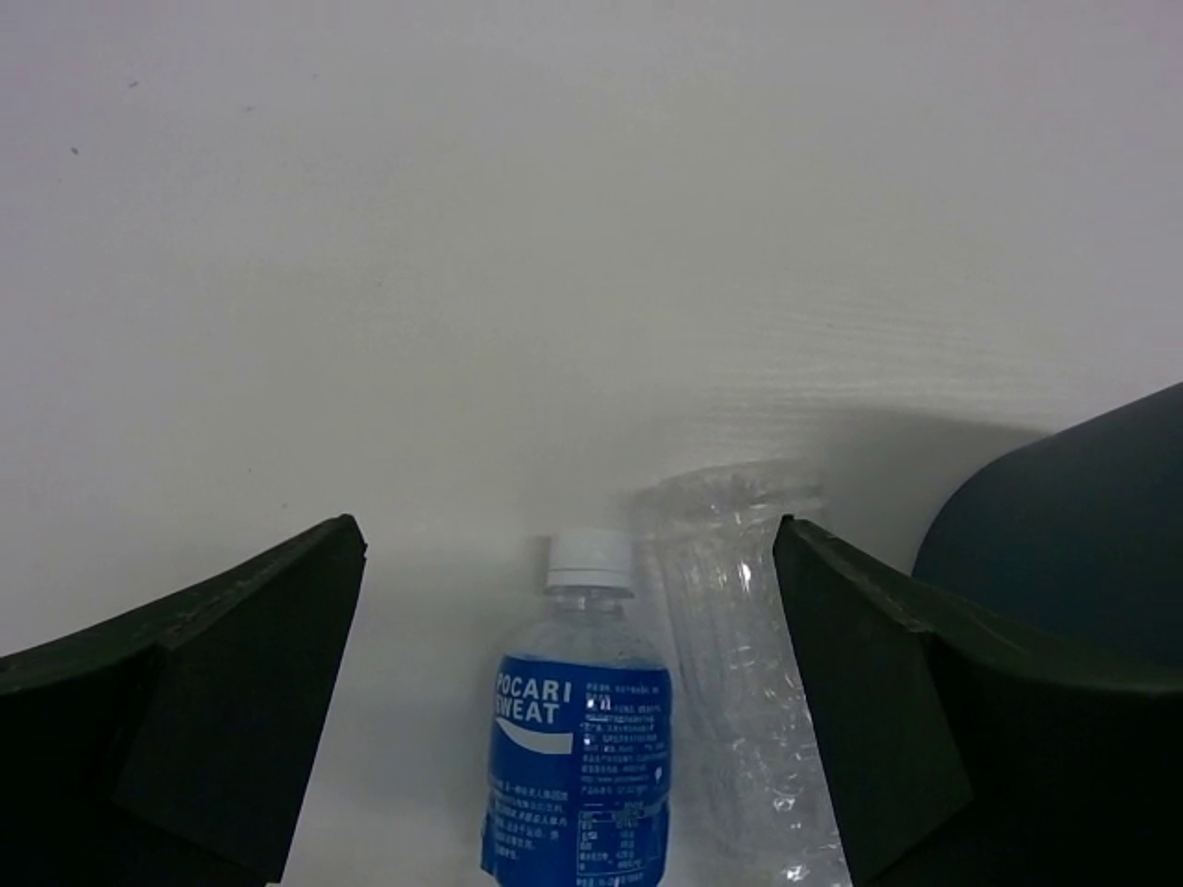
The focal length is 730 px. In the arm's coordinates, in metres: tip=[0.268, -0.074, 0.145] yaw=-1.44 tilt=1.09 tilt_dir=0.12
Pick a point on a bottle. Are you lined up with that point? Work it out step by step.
Bottle: at (577, 817)
Going straight down, the gripper lands at: (572, 564)
Error right in the picture ≈ 0.002 m
Error up in the picture ≈ -0.077 m
Picture right, in the arm's axes = (cos(yaw), sin(yaw)) = (cos(-1.44), sin(-1.44)) = (0.130, -0.991)
Picture up, in the arm's axes = (-sin(yaw), cos(yaw)) = (0.991, 0.130)
Move = error right × picture right + error up × picture up = 0.002 × (0.130, -0.991) + (-0.077) × (0.991, 0.130) = (-0.076, -0.012) m
Goal = tip + move = (0.268, -0.074) + (-0.076, -0.012) = (0.192, -0.086) m
Length of the move = √((-0.076)² + (-0.012)²) = 0.077 m
Lined up (within 0.02 m)? 0.077 ≥ 0.02, so no
